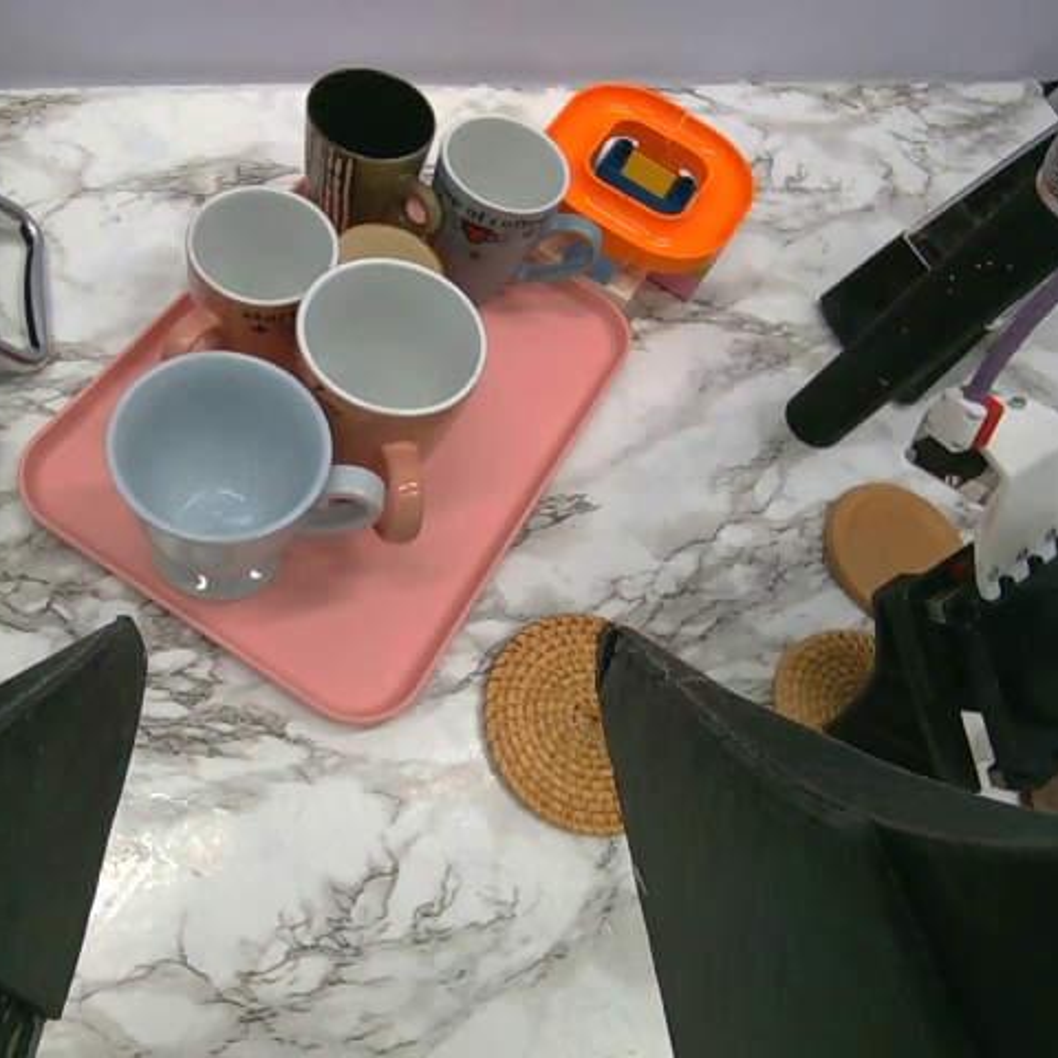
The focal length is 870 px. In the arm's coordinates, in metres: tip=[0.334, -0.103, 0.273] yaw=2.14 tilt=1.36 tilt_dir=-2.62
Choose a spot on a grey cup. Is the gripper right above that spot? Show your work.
Grey cup: at (499, 197)
Where the gripper would land: (274, 849)
Offset right in the picture ~ 0.094 m
Offset up in the picture ~ 0.325 m
Picture right, in the arm's axes = (cos(yaw), sin(yaw)) = (cos(2.14), sin(2.14)) = (-0.539, 0.842)
Picture up, in the arm's axes = (-sin(yaw), cos(yaw)) = (-0.842, -0.539)
Move = offset right * picture right + offset up * picture up = 0.094 * (-0.539, 0.842) + 0.325 * (-0.842, -0.539) = (-0.324, -0.096) m
Goal = tip + move = (0.334, -0.103) + (-0.324, -0.096) = (0.010, -0.199) m
Distance to move = sqrt((-0.324)**2 + (-0.096)**2) = 0.338 m
Lined up (within 0.02 m)? 0.338 >= 0.02, so no
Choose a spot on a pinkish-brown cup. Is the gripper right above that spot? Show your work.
Pinkish-brown cup: at (393, 355)
Where the gripper would land: (274, 849)
Offset right in the picture ~ 0.035 m
Offset up in the picture ~ 0.205 m
Picture right, in the arm's axes = (cos(yaw), sin(yaw)) = (cos(2.14), sin(2.14)) = (-0.539, 0.842)
Picture up, in the arm's axes = (-sin(yaw), cos(yaw)) = (-0.842, -0.539)
Move = offset right * picture right + offset up * picture up = 0.035 * (-0.539, 0.842) + 0.205 * (-0.842, -0.539) = (-0.191, -0.081) m
Goal = tip + move = (0.334, -0.103) + (-0.191, -0.081) = (0.143, -0.184) m
Distance to move = sqrt((-0.191)**2 + (-0.081)**2) = 0.207 m
Lined up (within 0.02 m)? 0.207 >= 0.02, so no
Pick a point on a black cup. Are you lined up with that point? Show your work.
Black cup: at (366, 133)
Where the gripper would land: (274, 849)
Offset right in the picture ~ 0.021 m
Offset up in the picture ~ 0.363 m
Picture right, in the arm's axes = (cos(yaw), sin(yaw)) = (cos(2.14), sin(2.14)) = (-0.539, 0.842)
Picture up, in the arm's axes = (-sin(yaw), cos(yaw)) = (-0.842, -0.539)
Move = offset right * picture right + offset up * picture up = 0.021 * (-0.539, 0.842) + 0.363 * (-0.842, -0.539) = (-0.317, -0.178) m
Goal = tip + move = (0.334, -0.103) + (-0.317, -0.178) = (0.017, -0.281) m
Distance to move = sqrt((-0.317)**2 + (-0.178)**2) = 0.364 m
Lined up (within 0.02 m)? 0.364 >= 0.02, so no
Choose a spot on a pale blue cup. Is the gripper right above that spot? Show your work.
Pale blue cup: at (219, 468)
Where the gripper would land: (274, 849)
Offset right in the picture ~ -0.038 m
Offset up in the picture ~ 0.157 m
Picture right, in the arm's axes = (cos(yaw), sin(yaw)) = (cos(2.14), sin(2.14)) = (-0.539, 0.842)
Picture up, in the arm's axes = (-sin(yaw), cos(yaw)) = (-0.842, -0.539)
Move = offset right * picture right + offset up * picture up = -0.038 * (-0.539, 0.842) + 0.157 * (-0.842, -0.539) = (-0.112, -0.117) m
Goal = tip + move = (0.334, -0.103) + (-0.112, -0.117) = (0.222, -0.220) m
Distance to move = sqrt((-0.112)**2 + (-0.117)**2) = 0.162 m
Lined up (within 0.02 m)? 0.162 >= 0.02, so no
